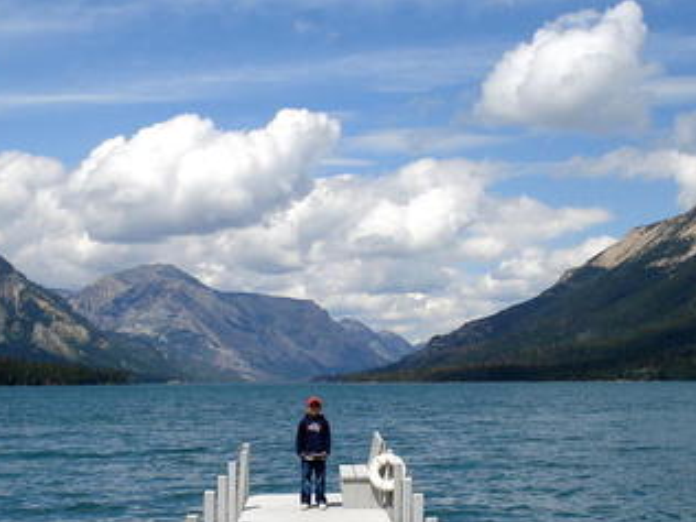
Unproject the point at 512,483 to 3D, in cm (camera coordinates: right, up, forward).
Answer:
(798, -1085, 4895)

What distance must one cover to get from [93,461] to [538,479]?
28.7 m

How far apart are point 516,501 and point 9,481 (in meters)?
26.0

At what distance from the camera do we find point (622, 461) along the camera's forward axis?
60278mm

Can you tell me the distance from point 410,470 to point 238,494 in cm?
3032

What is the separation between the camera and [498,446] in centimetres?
7462

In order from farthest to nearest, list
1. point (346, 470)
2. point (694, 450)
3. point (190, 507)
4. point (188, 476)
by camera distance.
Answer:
point (694, 450)
point (188, 476)
point (190, 507)
point (346, 470)

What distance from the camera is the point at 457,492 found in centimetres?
4559

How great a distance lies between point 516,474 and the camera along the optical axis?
53.3m

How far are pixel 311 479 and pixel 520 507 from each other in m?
14.5

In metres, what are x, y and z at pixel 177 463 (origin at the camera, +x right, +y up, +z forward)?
(-10.82, -12.87, 63.29)

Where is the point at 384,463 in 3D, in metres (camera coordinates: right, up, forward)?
(0.99, -5.51, 27.23)

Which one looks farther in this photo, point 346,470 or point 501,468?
point 501,468

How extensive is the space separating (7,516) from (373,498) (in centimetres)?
1659

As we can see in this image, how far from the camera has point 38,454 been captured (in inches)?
2714

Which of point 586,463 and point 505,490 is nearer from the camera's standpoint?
point 505,490

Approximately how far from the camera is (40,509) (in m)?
39.5

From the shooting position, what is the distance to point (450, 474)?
176 feet

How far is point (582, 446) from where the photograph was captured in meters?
73.0

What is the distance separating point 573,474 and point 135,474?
23.8m

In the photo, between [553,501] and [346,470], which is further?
[553,501]

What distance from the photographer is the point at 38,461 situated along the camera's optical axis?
63.3m

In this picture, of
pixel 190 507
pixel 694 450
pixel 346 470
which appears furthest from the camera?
pixel 694 450
